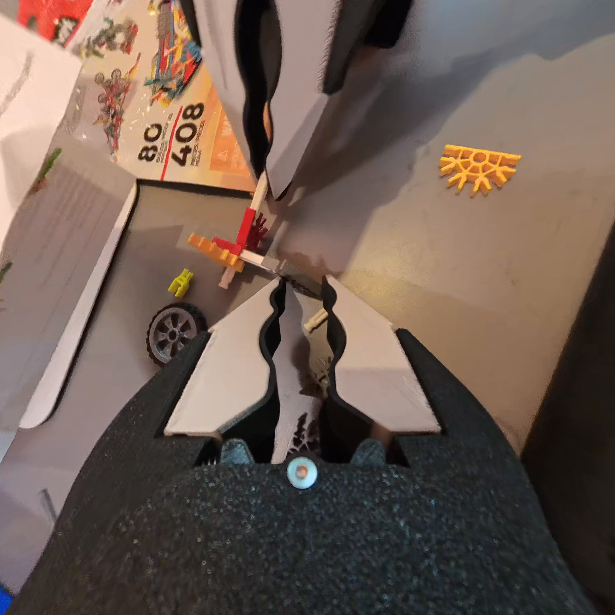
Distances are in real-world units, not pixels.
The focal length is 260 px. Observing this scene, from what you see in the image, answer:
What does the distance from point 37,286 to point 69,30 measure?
11.35 inches

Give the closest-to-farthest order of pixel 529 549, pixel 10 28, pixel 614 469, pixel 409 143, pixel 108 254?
1. pixel 529 549
2. pixel 10 28
3. pixel 614 469
4. pixel 409 143
5. pixel 108 254

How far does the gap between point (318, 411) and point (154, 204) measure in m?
0.20

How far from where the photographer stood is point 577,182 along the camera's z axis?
5.19 inches

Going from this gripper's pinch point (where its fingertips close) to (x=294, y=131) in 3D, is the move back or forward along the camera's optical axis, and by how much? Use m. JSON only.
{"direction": "back", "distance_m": 0.037}

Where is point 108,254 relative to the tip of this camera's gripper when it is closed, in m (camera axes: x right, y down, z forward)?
(-0.157, -0.026, 0.051)

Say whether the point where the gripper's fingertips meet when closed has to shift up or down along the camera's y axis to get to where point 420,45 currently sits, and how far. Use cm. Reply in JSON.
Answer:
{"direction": "up", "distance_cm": 15.1}

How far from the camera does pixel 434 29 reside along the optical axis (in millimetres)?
163

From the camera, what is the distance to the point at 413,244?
149 millimetres

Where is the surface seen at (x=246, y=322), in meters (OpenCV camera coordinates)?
(-0.023, 0.006, 0.099)

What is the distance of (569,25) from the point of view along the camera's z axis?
0.468 feet

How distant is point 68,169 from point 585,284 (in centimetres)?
26.6

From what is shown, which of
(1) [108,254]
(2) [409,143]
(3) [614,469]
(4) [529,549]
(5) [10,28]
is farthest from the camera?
(1) [108,254]

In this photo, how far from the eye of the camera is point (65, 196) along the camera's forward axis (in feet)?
0.45

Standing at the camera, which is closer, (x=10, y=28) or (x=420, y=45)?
(x=10, y=28)

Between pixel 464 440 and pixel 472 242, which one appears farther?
pixel 472 242

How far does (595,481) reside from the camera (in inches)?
3.98

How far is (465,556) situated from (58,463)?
0.896ft

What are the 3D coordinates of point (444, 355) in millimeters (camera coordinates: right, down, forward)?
(73, 25, 137)

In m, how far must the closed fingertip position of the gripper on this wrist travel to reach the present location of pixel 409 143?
0.10

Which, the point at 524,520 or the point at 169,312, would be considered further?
the point at 169,312

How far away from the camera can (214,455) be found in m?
0.06

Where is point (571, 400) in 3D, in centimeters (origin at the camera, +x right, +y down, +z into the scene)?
(11.6, 4.1, 11.3)

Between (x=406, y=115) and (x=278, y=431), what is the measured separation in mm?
209

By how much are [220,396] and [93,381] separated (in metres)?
0.19

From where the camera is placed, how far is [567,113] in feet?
0.45

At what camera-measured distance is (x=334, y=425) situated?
0.08 metres
